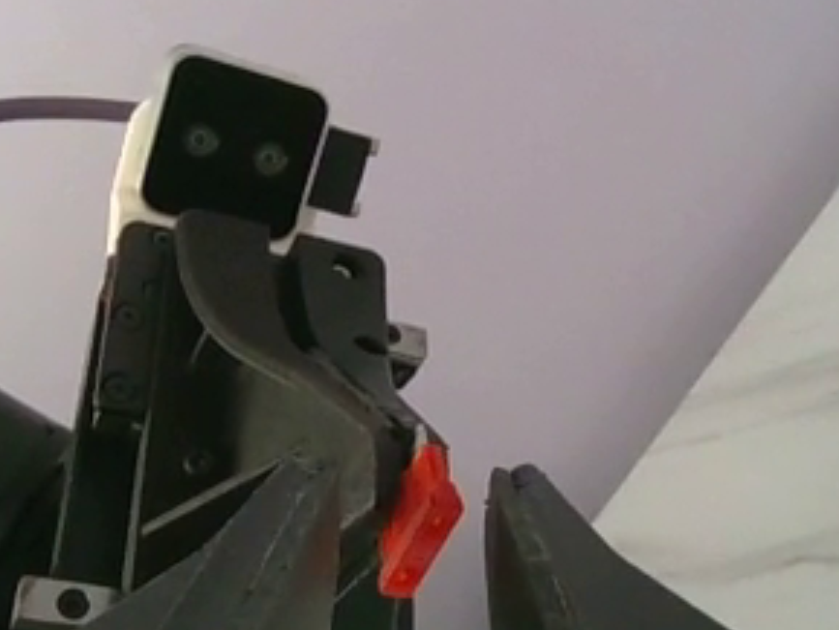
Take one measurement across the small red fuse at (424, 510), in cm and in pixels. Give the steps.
Real span ≈ 2.0 cm
Opposite edges: (383, 594), (448, 464)
Span in the image = √((448 − 383)² + (594 − 464)²) = 145 px
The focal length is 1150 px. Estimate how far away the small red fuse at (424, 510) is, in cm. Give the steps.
Distance from the camera = focal length × real span / span in the image = 1150 × 2.0 / 145 = 15.9 cm
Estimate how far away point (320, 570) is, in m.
0.12
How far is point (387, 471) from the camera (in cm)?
15.8
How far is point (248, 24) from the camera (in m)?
0.73
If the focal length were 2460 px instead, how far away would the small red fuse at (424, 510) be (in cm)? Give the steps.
Distance from the camera = focal length × real span / span in the image = 2460 × 2.0 / 145 = 33.9 cm
